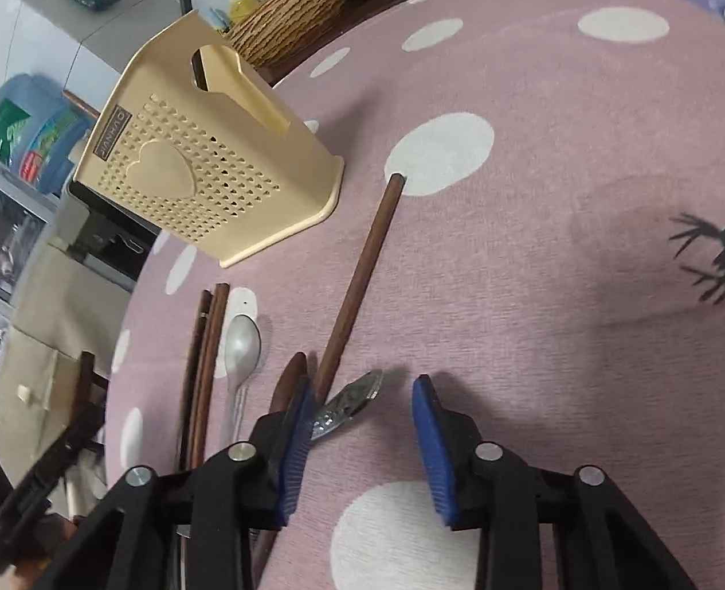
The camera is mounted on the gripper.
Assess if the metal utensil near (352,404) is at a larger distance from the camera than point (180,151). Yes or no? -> no
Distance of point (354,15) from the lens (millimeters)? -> about 534 millimeters
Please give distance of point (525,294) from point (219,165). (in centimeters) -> about 17.7 centimeters
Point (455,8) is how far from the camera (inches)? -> about 11.3 inches
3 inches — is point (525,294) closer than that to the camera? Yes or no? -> no
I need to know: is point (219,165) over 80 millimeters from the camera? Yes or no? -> yes
